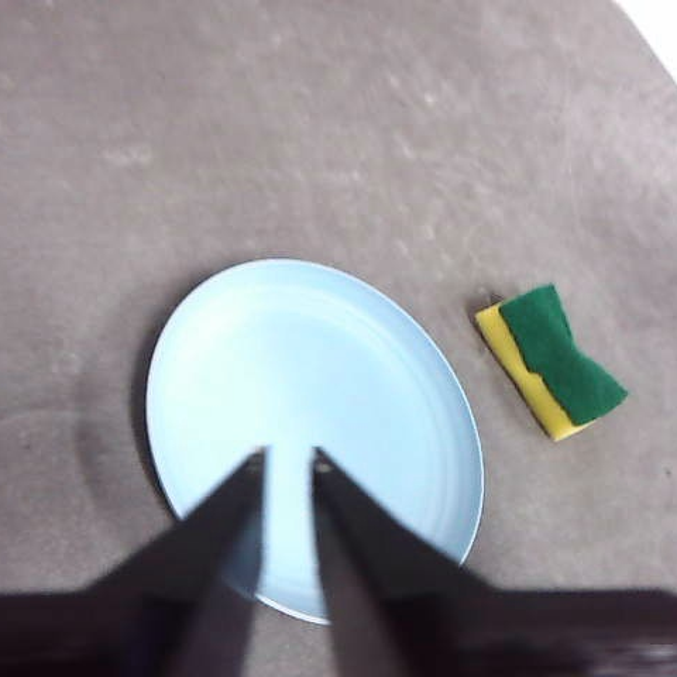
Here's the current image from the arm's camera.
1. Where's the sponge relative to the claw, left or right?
right
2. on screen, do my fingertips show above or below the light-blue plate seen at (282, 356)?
below
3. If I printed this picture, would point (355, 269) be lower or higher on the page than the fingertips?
higher
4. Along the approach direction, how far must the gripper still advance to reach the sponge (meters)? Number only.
0.278
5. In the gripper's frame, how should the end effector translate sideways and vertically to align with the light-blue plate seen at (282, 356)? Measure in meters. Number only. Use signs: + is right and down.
(-0.003, 0.069)
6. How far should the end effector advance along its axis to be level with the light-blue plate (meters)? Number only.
0.233
